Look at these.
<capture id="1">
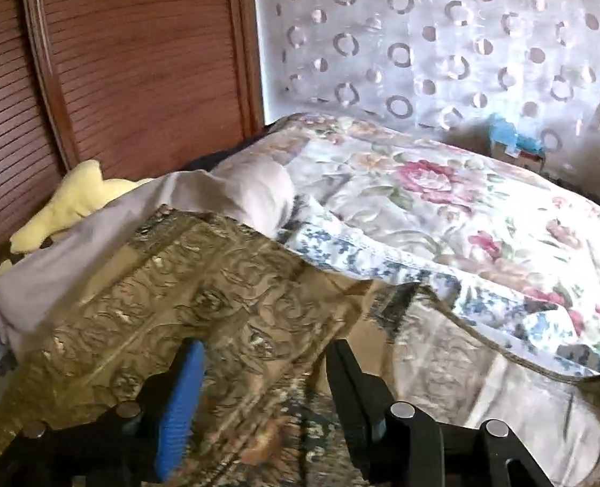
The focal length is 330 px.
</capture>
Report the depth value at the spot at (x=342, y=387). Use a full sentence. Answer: The camera sees the spot at (x=342, y=387) at a depth of 91 millimetres.
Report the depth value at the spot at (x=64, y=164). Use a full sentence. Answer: The camera is separated from the spot at (x=64, y=164) by 593 millimetres.
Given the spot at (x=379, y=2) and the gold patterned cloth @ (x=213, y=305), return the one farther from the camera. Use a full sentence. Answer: As for the spot at (x=379, y=2) and the gold patterned cloth @ (x=213, y=305), the farther away is the spot at (x=379, y=2).
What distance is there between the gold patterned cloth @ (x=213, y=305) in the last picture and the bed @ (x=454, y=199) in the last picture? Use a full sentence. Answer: The gold patterned cloth @ (x=213, y=305) in the last picture and the bed @ (x=454, y=199) in the last picture sit about 829 millimetres from each other.
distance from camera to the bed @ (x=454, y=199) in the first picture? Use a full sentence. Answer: The camera sees the bed @ (x=454, y=199) in the first picture at a depth of 856 millimetres.
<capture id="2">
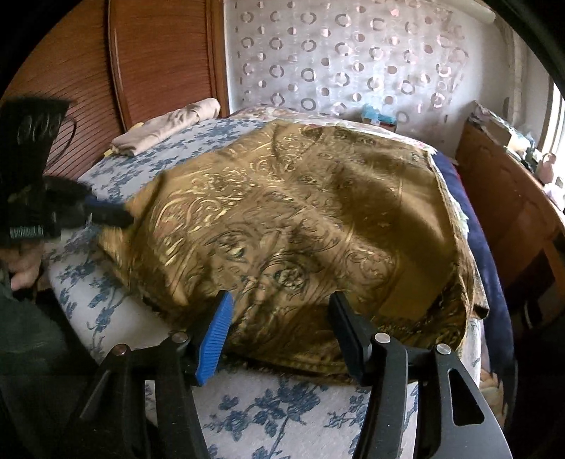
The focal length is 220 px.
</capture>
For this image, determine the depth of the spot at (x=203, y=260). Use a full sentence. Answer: The picture puts the spot at (x=203, y=260) at a depth of 122 millimetres.
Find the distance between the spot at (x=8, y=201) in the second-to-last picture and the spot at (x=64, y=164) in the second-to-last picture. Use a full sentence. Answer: The spot at (x=64, y=164) in the second-to-last picture lies at a distance from the spot at (x=8, y=201) in the second-to-last picture of about 156 millimetres.
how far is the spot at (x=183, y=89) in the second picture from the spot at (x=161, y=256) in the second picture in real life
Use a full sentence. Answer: The estimated distance from the spot at (x=183, y=89) in the second picture to the spot at (x=161, y=256) in the second picture is 1172 millimetres.
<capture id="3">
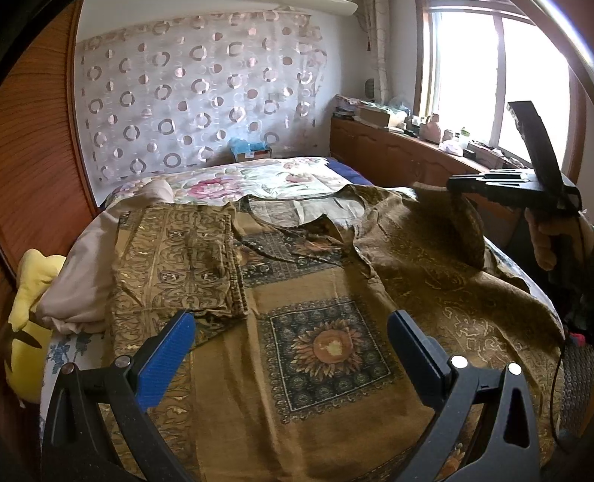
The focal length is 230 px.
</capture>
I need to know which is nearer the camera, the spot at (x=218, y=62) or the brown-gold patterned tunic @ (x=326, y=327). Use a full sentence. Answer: Depth-wise, of the spot at (x=218, y=62) and the brown-gold patterned tunic @ (x=326, y=327), the nearer is the brown-gold patterned tunic @ (x=326, y=327).
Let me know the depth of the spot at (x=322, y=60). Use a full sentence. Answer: The spot at (x=322, y=60) is at a depth of 1652 millimetres.
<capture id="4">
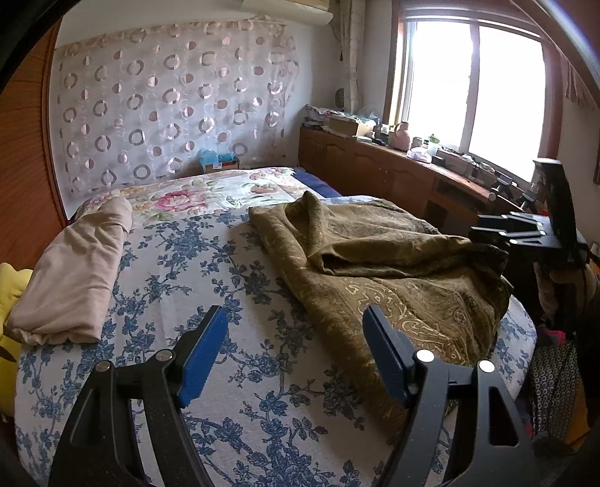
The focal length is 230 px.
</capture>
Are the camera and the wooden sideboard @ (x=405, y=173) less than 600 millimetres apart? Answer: no
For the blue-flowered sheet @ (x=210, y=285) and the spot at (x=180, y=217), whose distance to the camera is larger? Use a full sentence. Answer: Measured from the camera, the farther of the blue-flowered sheet @ (x=210, y=285) and the spot at (x=180, y=217) is the spot at (x=180, y=217).
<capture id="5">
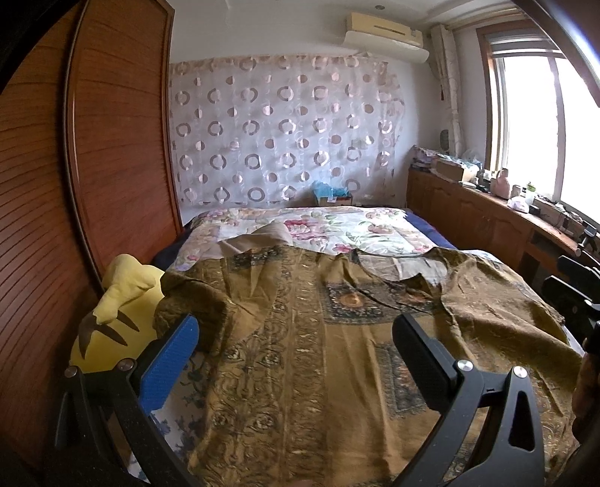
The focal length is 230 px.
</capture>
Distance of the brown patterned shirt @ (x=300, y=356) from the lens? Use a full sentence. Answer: The estimated depth of the brown patterned shirt @ (x=300, y=356) from the camera is 227 millimetres.
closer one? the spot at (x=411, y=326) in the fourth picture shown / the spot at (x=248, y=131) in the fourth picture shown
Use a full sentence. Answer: Between the spot at (x=248, y=131) in the fourth picture shown and the spot at (x=411, y=326) in the fourth picture shown, the nearer to the camera turns out to be the spot at (x=411, y=326) in the fourth picture shown.
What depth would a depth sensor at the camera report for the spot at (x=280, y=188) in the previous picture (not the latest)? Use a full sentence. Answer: The range from the camera to the spot at (x=280, y=188) in the previous picture (not the latest) is 1199 millimetres.
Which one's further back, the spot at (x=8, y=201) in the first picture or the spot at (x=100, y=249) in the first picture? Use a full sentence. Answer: As for the spot at (x=8, y=201) in the first picture and the spot at (x=100, y=249) in the first picture, the farther away is the spot at (x=8, y=201) in the first picture.
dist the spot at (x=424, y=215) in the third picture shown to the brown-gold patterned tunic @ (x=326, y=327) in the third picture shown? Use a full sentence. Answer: The segment joining the spot at (x=424, y=215) in the third picture shown and the brown-gold patterned tunic @ (x=326, y=327) in the third picture shown has a length of 264 millimetres.
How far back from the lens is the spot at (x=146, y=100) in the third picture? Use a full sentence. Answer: Relative to the camera, the spot at (x=146, y=100) in the third picture sits at a depth of 1287 millimetres.
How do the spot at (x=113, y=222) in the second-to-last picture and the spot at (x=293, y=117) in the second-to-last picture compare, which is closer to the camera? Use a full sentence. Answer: Of the spot at (x=293, y=117) in the second-to-last picture and the spot at (x=113, y=222) in the second-to-last picture, the one nearer the lens is the spot at (x=113, y=222) in the second-to-last picture.
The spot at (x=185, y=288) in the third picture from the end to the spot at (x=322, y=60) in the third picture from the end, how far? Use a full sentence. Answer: distance from the spot at (x=185, y=288) in the third picture from the end to the spot at (x=322, y=60) in the third picture from the end is roughly 2283 millimetres
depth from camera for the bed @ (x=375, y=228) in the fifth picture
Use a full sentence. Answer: The camera is separated from the bed @ (x=375, y=228) in the fifth picture by 1206 millimetres.
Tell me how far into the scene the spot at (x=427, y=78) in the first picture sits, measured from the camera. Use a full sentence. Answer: From where the picture was taken, the spot at (x=427, y=78) in the first picture is about 1530 millimetres away.
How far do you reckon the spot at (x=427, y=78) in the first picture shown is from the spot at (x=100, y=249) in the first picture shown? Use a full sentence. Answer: The vector from the spot at (x=427, y=78) in the first picture shown to the spot at (x=100, y=249) in the first picture shown has a length of 1785 millimetres.
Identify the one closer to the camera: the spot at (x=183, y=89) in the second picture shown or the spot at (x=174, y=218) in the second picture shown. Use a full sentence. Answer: Checking the spot at (x=183, y=89) in the second picture shown against the spot at (x=174, y=218) in the second picture shown, the one with less depth is the spot at (x=174, y=218) in the second picture shown.
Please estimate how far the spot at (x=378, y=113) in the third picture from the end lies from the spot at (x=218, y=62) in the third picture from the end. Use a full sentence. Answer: distance from the spot at (x=378, y=113) in the third picture from the end to the spot at (x=218, y=62) in the third picture from the end is roughly 1335 millimetres
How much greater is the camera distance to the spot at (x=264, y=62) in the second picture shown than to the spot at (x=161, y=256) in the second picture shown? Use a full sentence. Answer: The depth gap between the spot at (x=161, y=256) in the second picture shown and the farther spot at (x=264, y=62) in the second picture shown is 1467 millimetres.
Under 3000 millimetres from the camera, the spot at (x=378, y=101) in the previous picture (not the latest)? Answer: yes
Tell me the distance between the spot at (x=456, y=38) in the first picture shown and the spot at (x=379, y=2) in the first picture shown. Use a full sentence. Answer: distance from the spot at (x=456, y=38) in the first picture shown to the spot at (x=379, y=2) in the first picture shown is roughly 437 millimetres
